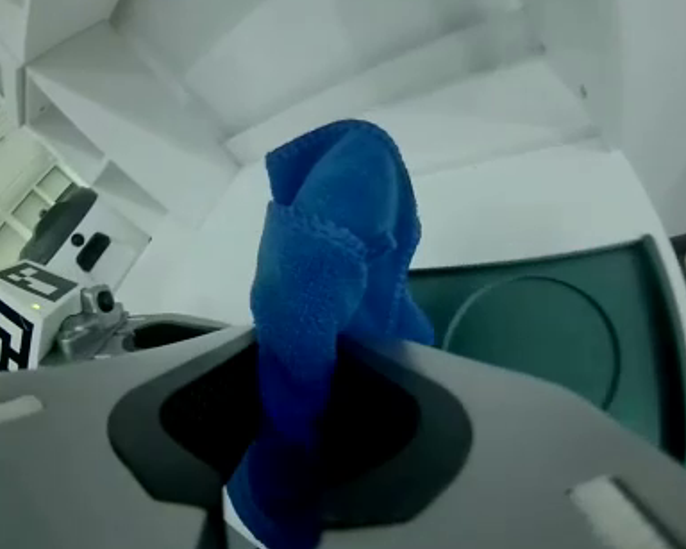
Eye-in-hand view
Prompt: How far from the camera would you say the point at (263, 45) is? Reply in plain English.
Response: The distance from the camera to the point at (263, 45) is 37.0 centimeters.

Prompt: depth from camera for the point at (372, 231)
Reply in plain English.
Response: The point at (372, 231) lies at roughly 9.6 centimeters from the camera.

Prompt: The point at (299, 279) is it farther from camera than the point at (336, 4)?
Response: No.

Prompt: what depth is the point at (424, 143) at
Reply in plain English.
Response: The camera is separated from the point at (424, 143) by 31.5 centimeters.

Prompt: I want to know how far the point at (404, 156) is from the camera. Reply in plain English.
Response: Measured from the camera, the point at (404, 156) is 32.2 centimeters away.

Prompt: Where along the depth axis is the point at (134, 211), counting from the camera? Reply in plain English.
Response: The camera is separated from the point at (134, 211) by 65.1 centimeters.

